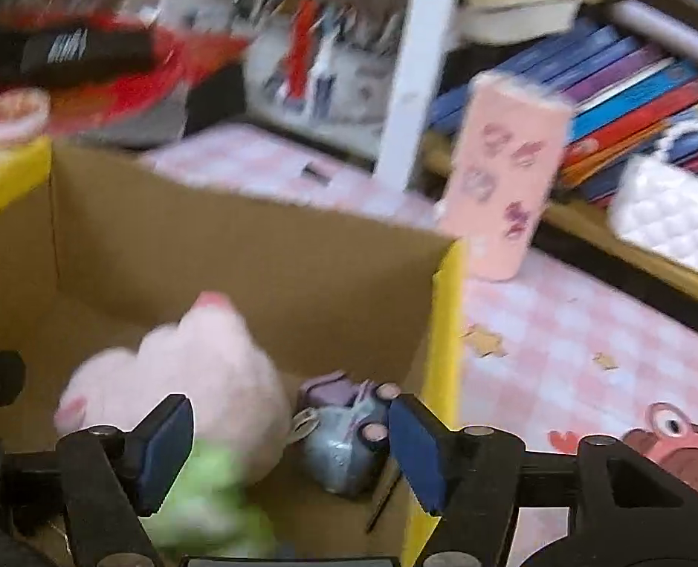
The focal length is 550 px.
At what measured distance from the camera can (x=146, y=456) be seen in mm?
95

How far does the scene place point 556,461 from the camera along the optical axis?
8.9cm

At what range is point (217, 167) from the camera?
0.535m

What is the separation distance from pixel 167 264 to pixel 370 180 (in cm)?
32.1

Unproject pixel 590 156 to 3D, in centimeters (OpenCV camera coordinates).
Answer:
(25.4, -13.0, 53.2)

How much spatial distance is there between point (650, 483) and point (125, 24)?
71.2 cm

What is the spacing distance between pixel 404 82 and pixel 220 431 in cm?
42.0

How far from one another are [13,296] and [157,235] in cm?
9.3

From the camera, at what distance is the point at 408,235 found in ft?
0.866

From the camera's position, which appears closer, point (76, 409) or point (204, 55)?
point (76, 409)

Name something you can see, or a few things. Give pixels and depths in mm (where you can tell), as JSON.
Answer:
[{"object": "yellow cardboard box", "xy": [445, 315], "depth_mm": 225}, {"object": "small blue-grey toy car", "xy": [345, 434], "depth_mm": 250}, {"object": "pink box", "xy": [512, 174], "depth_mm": 405}, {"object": "green toy", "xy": [211, 512]}, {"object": "pink plush toy", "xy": [189, 374], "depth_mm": 216}, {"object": "white handbag", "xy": [672, 211], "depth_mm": 466}]

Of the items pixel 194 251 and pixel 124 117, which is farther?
pixel 124 117

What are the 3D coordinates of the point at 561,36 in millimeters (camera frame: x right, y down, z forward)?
(227, -254, 509)

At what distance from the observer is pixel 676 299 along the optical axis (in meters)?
0.498

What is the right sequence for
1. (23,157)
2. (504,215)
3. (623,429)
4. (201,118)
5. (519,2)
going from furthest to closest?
(201,118) > (519,2) > (504,215) > (623,429) > (23,157)

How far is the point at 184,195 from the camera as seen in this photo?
10.76 inches

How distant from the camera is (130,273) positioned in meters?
0.304

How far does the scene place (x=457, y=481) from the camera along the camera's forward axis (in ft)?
0.313
